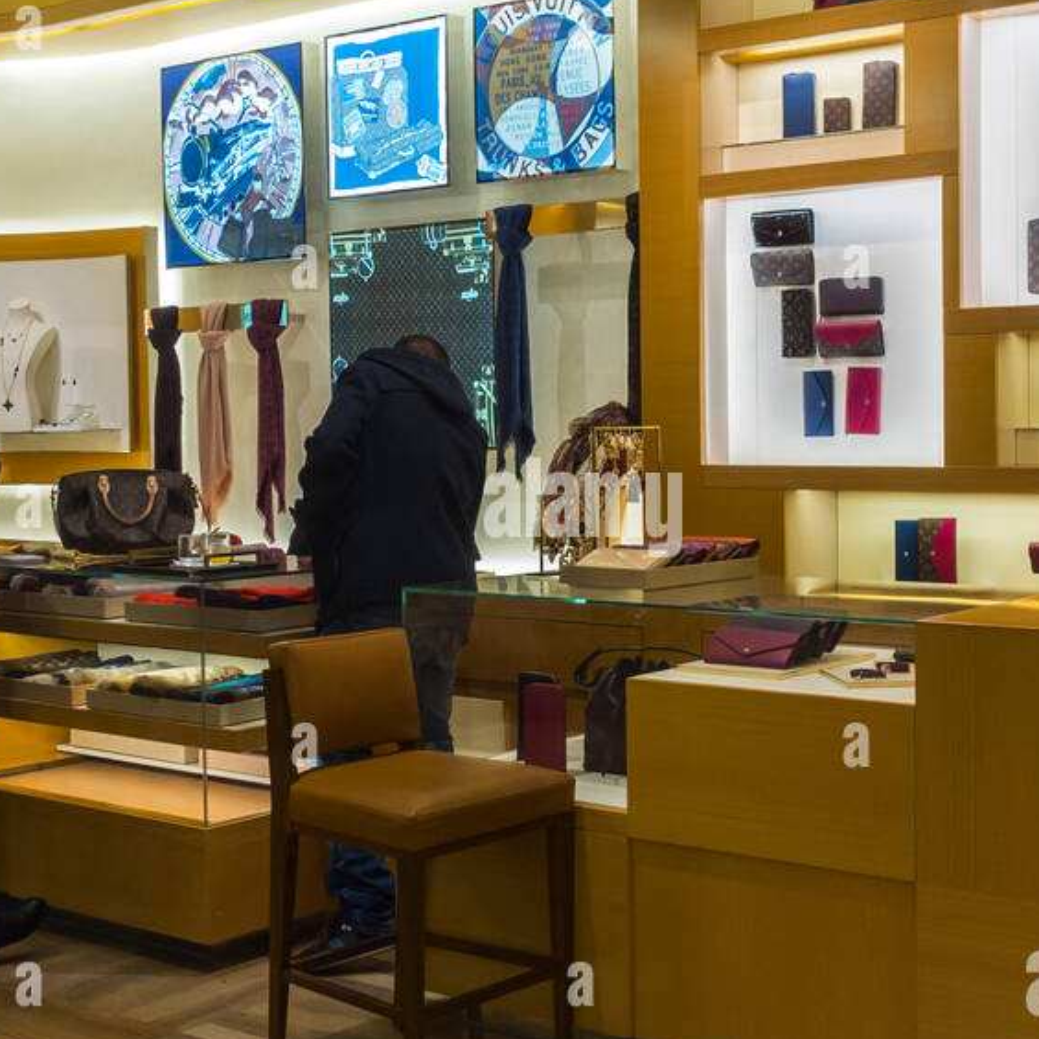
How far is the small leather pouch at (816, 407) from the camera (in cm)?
575.0
